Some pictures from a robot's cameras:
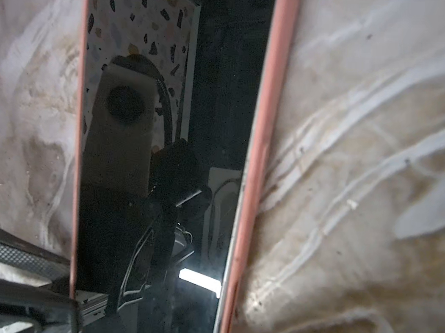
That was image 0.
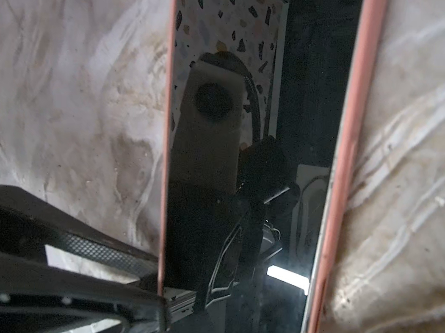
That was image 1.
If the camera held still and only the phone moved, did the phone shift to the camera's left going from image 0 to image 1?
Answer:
no
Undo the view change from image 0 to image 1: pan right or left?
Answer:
right
